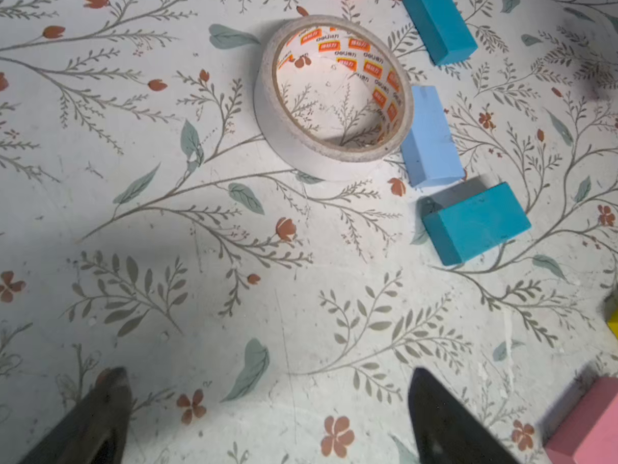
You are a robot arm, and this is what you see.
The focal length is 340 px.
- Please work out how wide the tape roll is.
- About 8.9 centimeters
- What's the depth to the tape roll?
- About 22.0 centimeters
